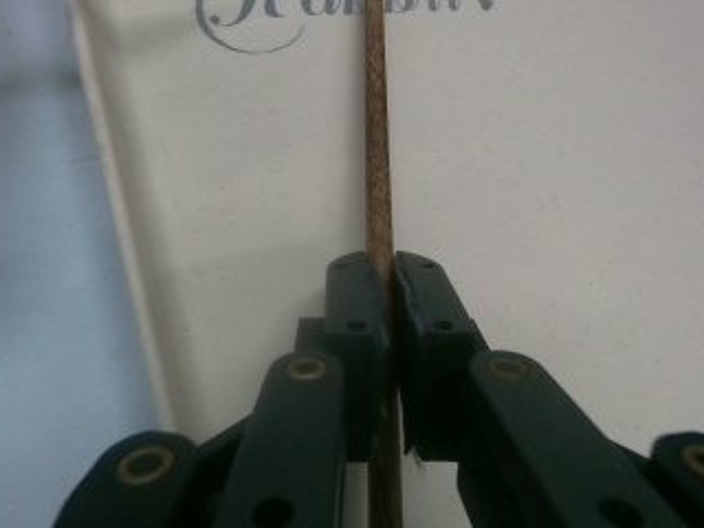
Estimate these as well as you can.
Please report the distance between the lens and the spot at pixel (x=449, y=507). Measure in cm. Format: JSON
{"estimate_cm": 9.7}
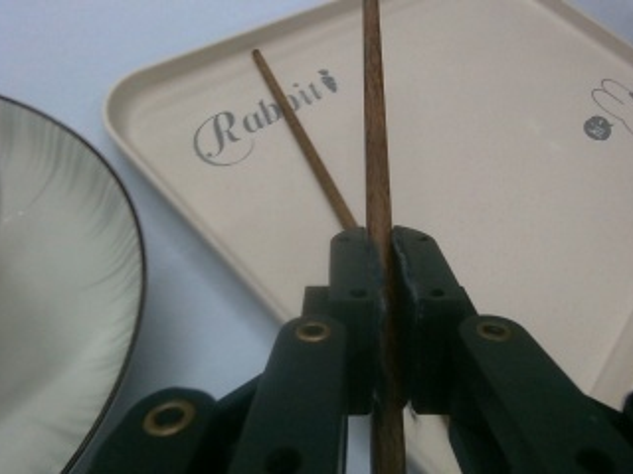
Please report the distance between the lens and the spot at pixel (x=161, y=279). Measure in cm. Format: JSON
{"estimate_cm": 17.6}
